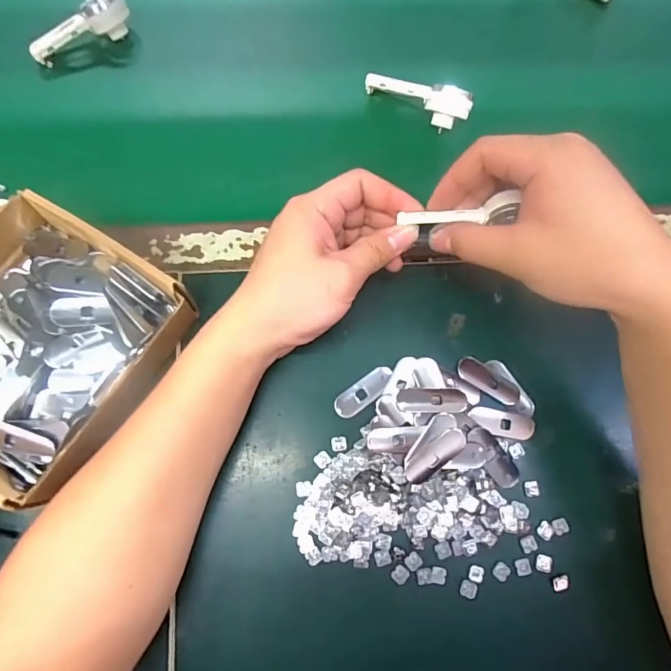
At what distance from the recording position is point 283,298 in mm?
285

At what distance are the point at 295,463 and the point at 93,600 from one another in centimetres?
14.3

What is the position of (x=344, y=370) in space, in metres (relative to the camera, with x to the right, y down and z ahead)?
(0.007, 0.027, 0.356)

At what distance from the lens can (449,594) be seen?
0.321 meters

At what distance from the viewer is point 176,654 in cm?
30.7

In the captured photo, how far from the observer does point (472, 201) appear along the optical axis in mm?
306

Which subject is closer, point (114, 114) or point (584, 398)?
point (584, 398)

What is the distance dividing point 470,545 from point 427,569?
3.4 centimetres

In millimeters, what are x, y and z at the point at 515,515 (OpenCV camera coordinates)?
(128, 128, 333)

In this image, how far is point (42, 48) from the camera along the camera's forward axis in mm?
411

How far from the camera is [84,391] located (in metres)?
0.315

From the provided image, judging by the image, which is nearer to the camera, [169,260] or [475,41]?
[169,260]

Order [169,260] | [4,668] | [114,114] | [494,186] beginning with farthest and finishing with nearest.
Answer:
[114,114], [169,260], [494,186], [4,668]

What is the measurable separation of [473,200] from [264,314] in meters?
0.155

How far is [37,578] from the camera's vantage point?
244 millimetres

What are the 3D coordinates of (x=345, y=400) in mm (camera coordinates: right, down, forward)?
(7, 49, 350)

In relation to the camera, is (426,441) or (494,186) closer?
(494,186)

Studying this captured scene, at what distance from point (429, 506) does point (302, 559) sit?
0.095 metres

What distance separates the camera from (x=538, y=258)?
25.9 cm

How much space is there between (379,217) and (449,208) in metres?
0.050

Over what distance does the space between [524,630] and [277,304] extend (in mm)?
274

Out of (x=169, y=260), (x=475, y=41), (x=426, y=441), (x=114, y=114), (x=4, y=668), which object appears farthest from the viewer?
(x=114, y=114)

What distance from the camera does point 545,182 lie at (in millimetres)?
249
